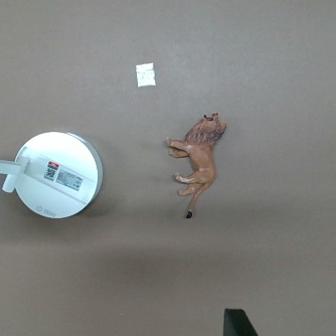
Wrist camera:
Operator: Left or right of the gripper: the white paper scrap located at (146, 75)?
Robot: Right, I think.
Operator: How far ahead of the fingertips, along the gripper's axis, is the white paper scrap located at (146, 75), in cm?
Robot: Something like 38.5 centimeters.
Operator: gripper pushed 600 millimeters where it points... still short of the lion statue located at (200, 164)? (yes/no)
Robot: No.
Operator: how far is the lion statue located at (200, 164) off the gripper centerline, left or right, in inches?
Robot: From here, 3.8 inches right.
